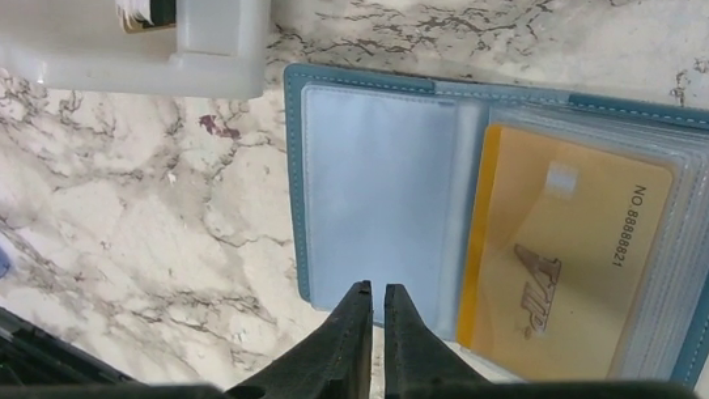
The yellow credit card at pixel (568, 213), compared to the card holder at pixel (385, 148), appears on the right side in the image.
Along the image's vertical axis, the card holder at pixel (385, 148) is displaced from the yellow credit card in this direction: up.
